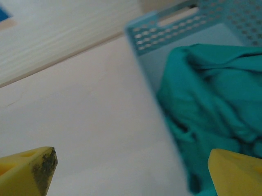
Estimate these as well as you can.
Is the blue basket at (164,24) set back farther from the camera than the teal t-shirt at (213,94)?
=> Yes.
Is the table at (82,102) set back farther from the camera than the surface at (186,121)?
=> Yes.
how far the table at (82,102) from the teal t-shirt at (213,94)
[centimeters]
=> 24.7
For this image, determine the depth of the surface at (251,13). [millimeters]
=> 261
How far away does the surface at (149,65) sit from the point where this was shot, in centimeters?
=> 32.9
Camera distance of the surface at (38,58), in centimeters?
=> 39.9
